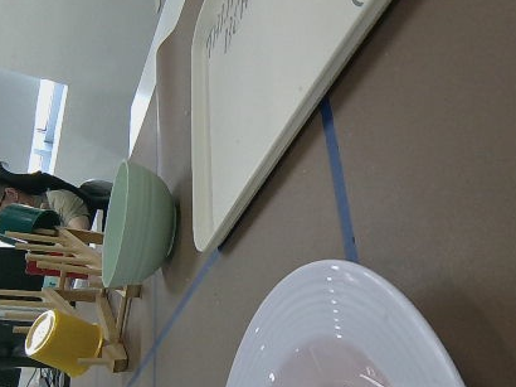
1. Gust hitting the plate at (340, 361) on its outward-facing side: would it move right or left in the photo?
left
2. Which way should the yellow cup slide to get closer to the centre of the photo, right or left?
right
